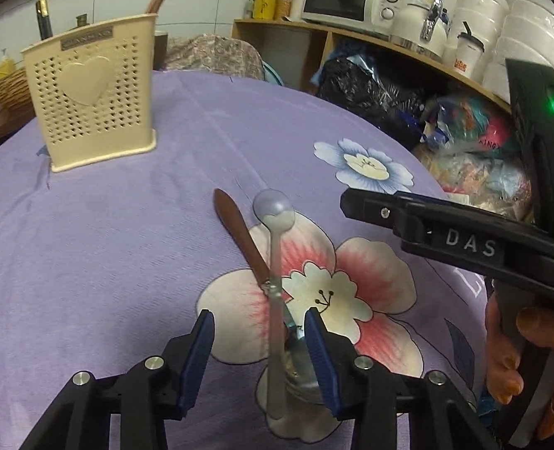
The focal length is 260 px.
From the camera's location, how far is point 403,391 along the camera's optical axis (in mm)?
62

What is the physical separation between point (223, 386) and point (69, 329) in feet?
0.323

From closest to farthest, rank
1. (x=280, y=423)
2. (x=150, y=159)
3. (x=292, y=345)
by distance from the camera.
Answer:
(x=280, y=423) < (x=292, y=345) < (x=150, y=159)

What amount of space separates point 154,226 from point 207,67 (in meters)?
0.723

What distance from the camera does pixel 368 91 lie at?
2.088 feet

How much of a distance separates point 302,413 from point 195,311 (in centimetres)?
8.3

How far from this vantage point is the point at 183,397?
6.0 centimetres

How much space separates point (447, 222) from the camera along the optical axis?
0.080 metres

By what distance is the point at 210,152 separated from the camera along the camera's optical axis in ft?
0.858

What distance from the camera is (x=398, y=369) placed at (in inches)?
5.04

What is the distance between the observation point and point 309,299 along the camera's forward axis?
15.6 cm

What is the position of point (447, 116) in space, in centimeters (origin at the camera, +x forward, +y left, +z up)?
(52.4, -45.6, 29.8)

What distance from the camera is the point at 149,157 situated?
0.238 m

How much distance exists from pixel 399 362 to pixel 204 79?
579 mm

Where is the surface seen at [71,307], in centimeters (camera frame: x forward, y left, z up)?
(11.4, 12.7, -4.8)

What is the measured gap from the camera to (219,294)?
146 mm

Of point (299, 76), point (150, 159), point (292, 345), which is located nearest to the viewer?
point (292, 345)

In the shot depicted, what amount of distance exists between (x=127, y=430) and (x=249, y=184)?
210mm

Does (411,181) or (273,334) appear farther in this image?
(411,181)

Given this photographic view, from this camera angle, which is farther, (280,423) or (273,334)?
(273,334)

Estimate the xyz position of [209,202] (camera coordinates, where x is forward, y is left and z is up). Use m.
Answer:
(0.203, 0.055, 0.019)

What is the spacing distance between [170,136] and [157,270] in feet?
0.640

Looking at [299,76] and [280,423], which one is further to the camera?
[299,76]
